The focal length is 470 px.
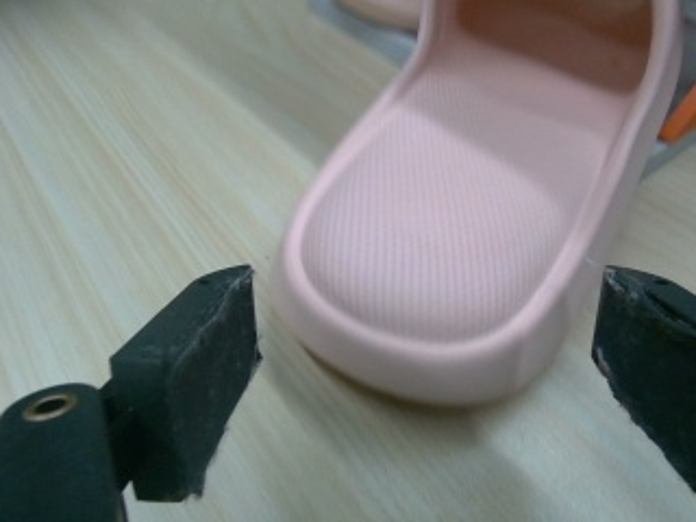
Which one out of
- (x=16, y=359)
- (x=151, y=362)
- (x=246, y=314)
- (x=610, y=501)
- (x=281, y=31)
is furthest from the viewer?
(x=281, y=31)

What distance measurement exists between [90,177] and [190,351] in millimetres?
149

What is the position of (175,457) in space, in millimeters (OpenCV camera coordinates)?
(-23, 27, 66)

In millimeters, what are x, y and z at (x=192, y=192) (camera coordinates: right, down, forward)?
(-58, -26, 183)

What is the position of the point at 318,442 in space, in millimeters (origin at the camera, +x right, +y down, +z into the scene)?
(-7, 46, 119)

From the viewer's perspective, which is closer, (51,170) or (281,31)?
(51,170)

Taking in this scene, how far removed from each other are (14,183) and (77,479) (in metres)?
0.173

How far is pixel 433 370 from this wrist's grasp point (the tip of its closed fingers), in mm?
21

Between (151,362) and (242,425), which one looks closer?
(151,362)

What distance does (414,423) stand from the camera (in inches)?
4.81

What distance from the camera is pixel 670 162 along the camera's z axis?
20.1 cm

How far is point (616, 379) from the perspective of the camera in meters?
0.084

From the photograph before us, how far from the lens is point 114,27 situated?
0.279m

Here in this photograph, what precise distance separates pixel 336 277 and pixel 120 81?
17.5cm

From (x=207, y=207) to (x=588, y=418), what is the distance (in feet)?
0.465

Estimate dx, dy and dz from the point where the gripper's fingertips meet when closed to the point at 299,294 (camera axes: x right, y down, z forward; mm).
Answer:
(-31, 3, 21)

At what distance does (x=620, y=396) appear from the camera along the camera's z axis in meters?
0.084

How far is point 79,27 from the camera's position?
0.911 ft

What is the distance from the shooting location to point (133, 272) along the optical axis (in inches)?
6.15

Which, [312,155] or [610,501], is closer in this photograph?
[610,501]

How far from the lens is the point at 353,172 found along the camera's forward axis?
0.161m

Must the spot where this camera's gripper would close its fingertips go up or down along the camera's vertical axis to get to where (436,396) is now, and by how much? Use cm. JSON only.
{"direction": "down", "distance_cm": 2.8}

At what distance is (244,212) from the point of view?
176 mm

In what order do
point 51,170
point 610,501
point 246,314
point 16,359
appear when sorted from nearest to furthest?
point 246,314, point 610,501, point 16,359, point 51,170

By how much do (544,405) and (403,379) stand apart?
0.136ft

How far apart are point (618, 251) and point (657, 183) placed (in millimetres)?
52

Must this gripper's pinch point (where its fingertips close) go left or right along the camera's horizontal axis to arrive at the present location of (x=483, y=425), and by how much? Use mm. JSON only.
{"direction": "right", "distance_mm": 18}
